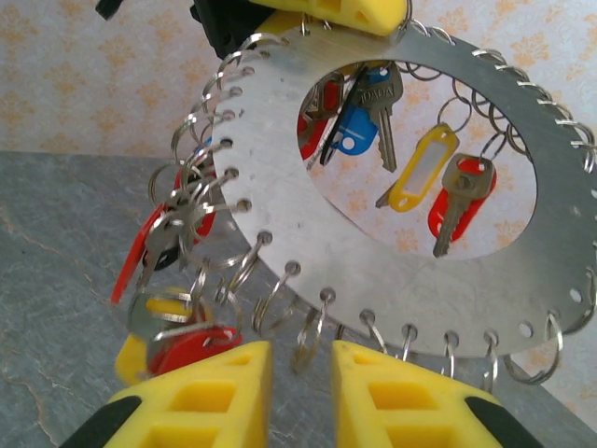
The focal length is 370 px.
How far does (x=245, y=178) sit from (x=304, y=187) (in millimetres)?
18

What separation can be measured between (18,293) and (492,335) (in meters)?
0.420

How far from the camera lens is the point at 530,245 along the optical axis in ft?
0.395

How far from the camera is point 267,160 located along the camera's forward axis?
11.3 centimetres

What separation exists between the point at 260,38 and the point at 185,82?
654 mm

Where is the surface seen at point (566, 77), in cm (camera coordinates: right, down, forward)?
(38.3, -20.8, 52.3)

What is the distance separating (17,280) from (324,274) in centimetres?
39.9

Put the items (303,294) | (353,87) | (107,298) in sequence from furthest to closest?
(107,298) > (353,87) > (303,294)

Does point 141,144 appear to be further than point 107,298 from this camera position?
Yes

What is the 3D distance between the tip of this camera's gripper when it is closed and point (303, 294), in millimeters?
16

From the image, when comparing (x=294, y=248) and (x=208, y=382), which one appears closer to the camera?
(x=208, y=382)

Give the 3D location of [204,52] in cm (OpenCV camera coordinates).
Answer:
(-19.1, -32.9, 70.9)

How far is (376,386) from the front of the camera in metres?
0.070

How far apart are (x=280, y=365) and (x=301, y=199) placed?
0.340 m

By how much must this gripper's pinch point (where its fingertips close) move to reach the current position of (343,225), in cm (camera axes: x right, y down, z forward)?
(1.2, -3.4, 1.3)

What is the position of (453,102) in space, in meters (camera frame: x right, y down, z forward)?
(0.267, -0.209, 0.639)

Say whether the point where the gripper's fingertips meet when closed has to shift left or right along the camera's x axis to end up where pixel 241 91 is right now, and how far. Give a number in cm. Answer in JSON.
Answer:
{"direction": "left", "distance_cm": 2.1}

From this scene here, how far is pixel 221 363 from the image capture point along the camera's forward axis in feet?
0.252

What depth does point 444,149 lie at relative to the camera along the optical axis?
170 millimetres

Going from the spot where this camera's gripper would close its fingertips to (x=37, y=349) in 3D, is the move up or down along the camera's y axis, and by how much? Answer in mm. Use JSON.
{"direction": "down", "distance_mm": 78}

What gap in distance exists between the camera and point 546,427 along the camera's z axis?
0.483 metres

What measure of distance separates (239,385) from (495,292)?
0.265ft

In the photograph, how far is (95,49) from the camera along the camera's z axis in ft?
1.948

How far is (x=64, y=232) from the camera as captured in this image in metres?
0.446

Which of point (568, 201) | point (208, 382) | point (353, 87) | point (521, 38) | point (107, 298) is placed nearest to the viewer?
point (208, 382)

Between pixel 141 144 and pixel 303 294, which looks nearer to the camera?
pixel 303 294

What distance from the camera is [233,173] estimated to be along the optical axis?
11.2cm
